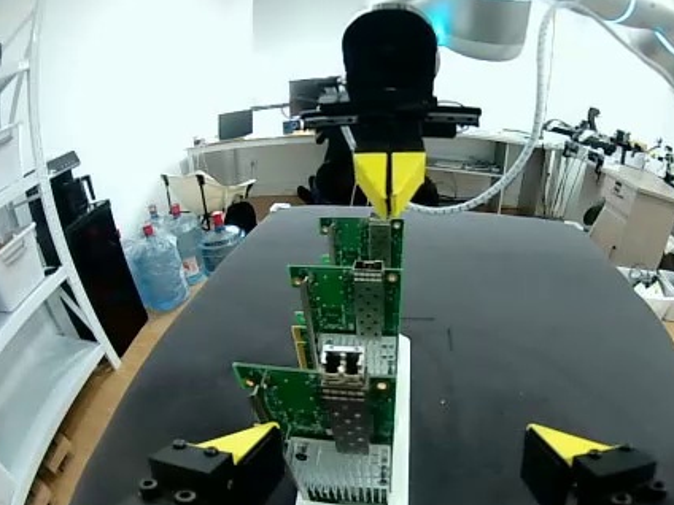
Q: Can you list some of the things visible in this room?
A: Circuit boards, robot arm, yellow-tipped grippers, dark table, water bottles, white shelf, chair, monitors
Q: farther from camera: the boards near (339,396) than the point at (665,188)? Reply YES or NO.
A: NO
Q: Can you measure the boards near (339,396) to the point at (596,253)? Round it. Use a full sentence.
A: A straight line from the boards near (339,396) to the point at (596,253) would be 63 centimetres long.
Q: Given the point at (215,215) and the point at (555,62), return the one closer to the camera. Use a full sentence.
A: Depth-wise, of the point at (215,215) and the point at (555,62), the nearer is the point at (215,215).
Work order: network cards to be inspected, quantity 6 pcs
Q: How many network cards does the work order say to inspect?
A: 6 pcs
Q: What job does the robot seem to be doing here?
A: Handling green circuit cards
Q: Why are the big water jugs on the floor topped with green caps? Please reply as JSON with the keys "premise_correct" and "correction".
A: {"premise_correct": false, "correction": "The caps that can be seen on the jugs are red, not green."}
